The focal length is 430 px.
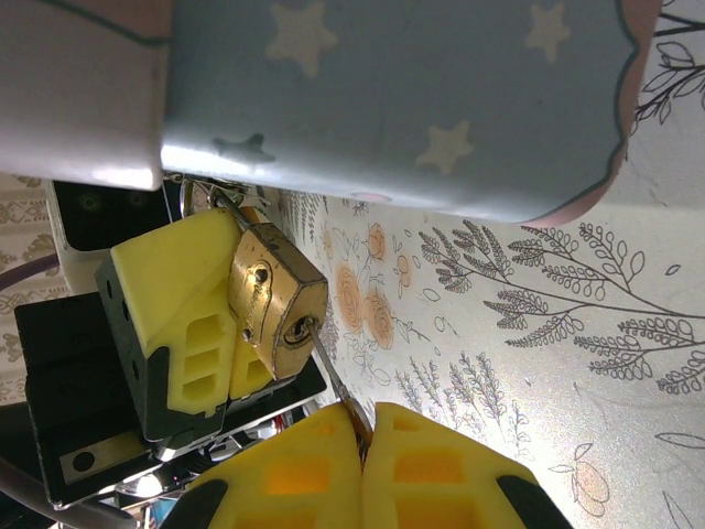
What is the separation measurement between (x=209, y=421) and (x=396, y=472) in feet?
0.303

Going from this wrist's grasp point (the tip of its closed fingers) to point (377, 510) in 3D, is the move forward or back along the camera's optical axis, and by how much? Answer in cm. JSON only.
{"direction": "back", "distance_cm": 3.6}

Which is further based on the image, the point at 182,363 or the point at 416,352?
the point at 416,352

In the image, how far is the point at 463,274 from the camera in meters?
0.142

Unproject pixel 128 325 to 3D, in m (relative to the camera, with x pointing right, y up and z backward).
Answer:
(-0.063, -0.017, -0.119)

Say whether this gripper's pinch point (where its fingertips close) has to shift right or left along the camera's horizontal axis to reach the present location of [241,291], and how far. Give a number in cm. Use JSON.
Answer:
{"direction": "left", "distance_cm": 3.0}

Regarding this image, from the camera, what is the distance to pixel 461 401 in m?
0.153

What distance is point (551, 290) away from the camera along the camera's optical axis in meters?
0.108

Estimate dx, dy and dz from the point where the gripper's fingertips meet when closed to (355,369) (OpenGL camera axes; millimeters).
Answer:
(-1, -27, -164)

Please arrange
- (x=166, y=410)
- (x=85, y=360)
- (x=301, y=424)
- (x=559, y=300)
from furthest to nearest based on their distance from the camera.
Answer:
(x=85, y=360)
(x=166, y=410)
(x=559, y=300)
(x=301, y=424)

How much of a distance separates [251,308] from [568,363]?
79mm

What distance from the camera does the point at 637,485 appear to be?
0.092 meters

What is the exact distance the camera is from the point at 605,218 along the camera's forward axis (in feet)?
0.298

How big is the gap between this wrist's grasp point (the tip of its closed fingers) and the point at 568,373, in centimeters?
5.4

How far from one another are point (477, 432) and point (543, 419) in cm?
3.5

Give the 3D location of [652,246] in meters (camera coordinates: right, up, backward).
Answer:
(0.057, 0.003, -0.082)

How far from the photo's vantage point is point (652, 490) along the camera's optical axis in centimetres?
8.9

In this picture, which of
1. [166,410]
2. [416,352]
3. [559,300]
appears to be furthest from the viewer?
[416,352]

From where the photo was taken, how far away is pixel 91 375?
5.83 inches

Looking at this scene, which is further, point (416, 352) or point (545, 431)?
point (416, 352)

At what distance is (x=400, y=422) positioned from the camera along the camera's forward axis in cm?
8.1

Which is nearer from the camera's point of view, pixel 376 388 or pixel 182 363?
pixel 182 363

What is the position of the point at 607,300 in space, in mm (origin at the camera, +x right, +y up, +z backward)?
(55, -8, -93)

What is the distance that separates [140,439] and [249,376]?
0.156ft

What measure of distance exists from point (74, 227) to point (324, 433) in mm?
150

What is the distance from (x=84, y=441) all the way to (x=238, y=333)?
0.071 meters

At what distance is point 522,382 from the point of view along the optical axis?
12.2 cm
